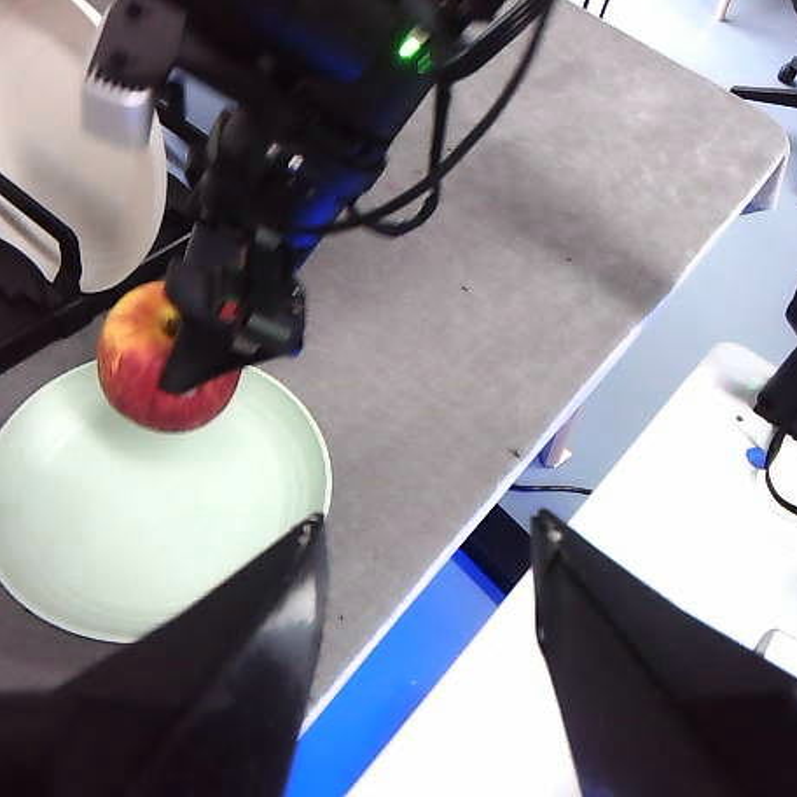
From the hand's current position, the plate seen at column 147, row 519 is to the left.
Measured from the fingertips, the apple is 12.4 inches away.
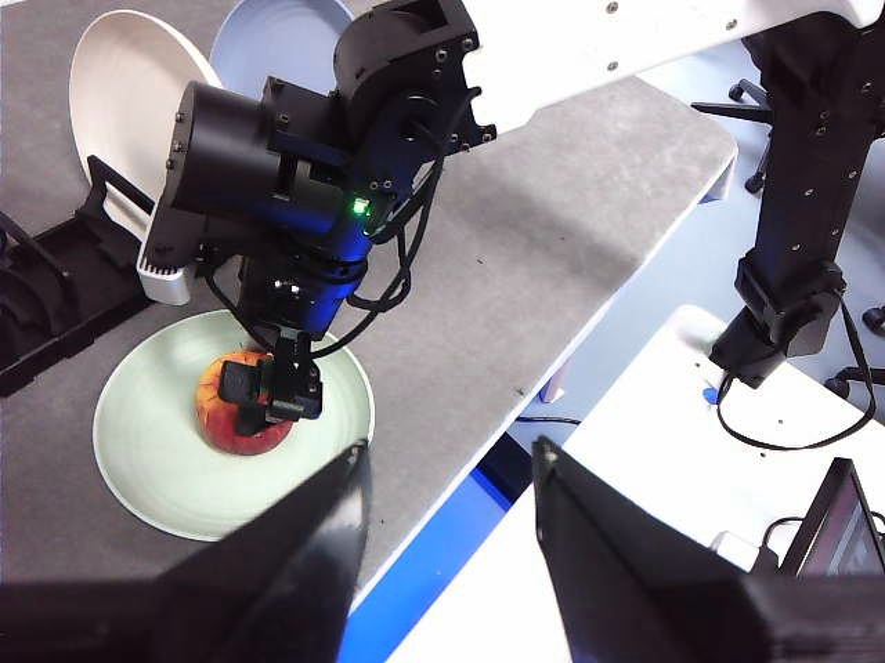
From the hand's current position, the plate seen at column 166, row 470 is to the left.
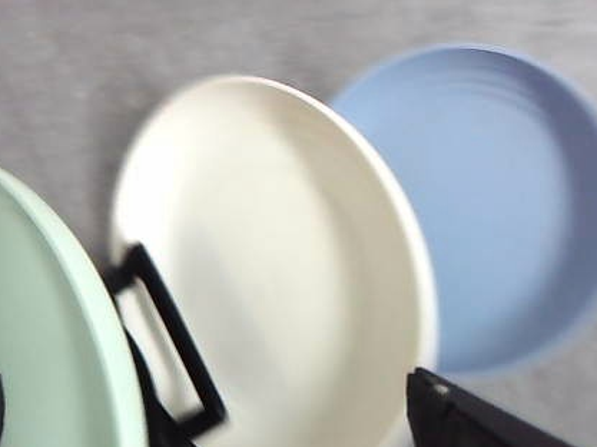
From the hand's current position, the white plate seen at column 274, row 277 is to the right.
